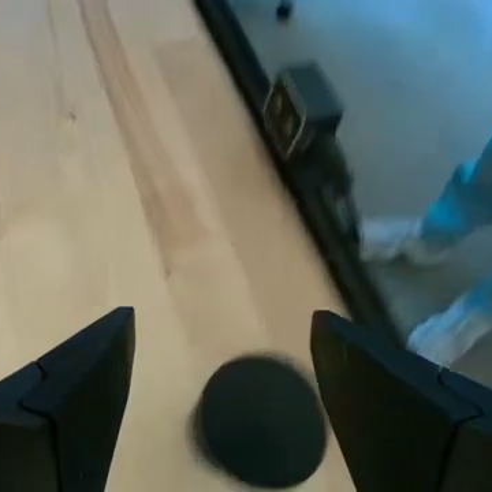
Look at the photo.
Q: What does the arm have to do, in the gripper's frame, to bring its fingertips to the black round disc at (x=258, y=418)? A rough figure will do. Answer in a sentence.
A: The displacement from the fingertips to the black round disc at (x=258, y=418) in the end-effector frame is 17 millimeters right, 52 millimeters down and 28 millimeters forward.
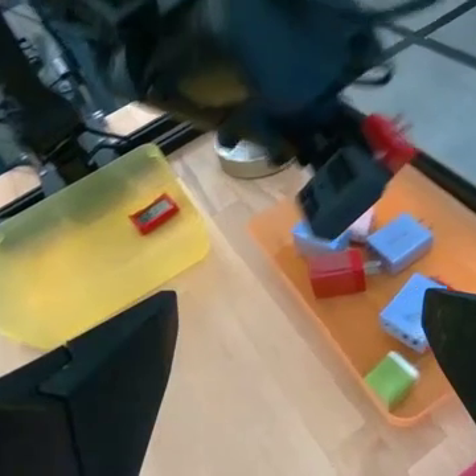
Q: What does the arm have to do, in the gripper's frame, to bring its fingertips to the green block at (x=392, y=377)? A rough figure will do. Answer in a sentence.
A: The displacement from the fingertips to the green block at (x=392, y=377) in the end-effector frame is 99 millimeters right, 189 millimeters down and 209 millimeters forward.
